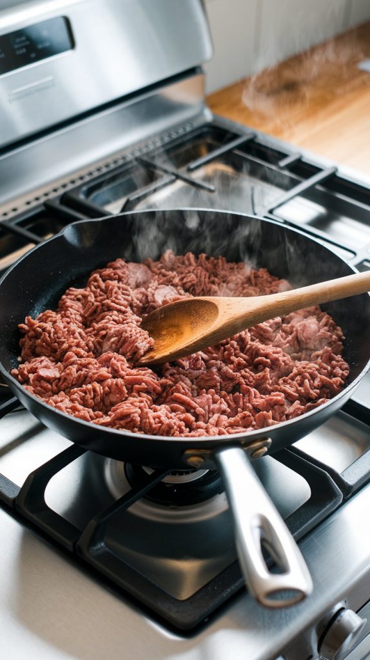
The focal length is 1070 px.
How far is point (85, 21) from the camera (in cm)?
114.2
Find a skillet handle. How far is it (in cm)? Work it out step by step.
Location: (264, 532)
Edge pixels: (226, 449), (289, 605)
Apparent size = √((289 − 226)² + (605 − 449)²) = 168 px
True size ≈ 10.7 cm
Distance = focal length × true size ÷ apparent size = 1070 × 10.7 ÷ 168 = 68.1 cm
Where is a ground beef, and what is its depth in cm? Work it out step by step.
Location: (183, 386)
Edge pixels: (22, 344), (347, 365)
Apparent size = √((347 − 22)² + (365 − 344)²) = 326 px
True size ≈ 27.5 cm
Distance = focal length × true size ÷ apparent size = 1070 × 27.5 ÷ 326 = 90.3 cm
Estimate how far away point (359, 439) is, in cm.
90.4
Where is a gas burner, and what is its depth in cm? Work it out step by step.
Location: (169, 490)
Edge pixels: (104, 479), (225, 501)
Apparent size = √((225 − 104)² + (501 − 479)²) = 123 px
True size ≈ 9.8 cm
Distance = focal length × true size ÷ apparent size = 1070 × 9.8 ÷ 123 = 85.3 cm
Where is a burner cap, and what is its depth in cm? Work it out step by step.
Location: (177, 485)
Edge pixels: (127, 478), (222, 489)
Apparent size = √((222 − 127)² + (489 − 478)²) = 96 px
True size ≈ 7.6 cm
Distance = focal length × true size ÷ apparent size = 1070 × 7.6 ÷ 96 = 84.7 cm
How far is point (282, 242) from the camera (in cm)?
101.0
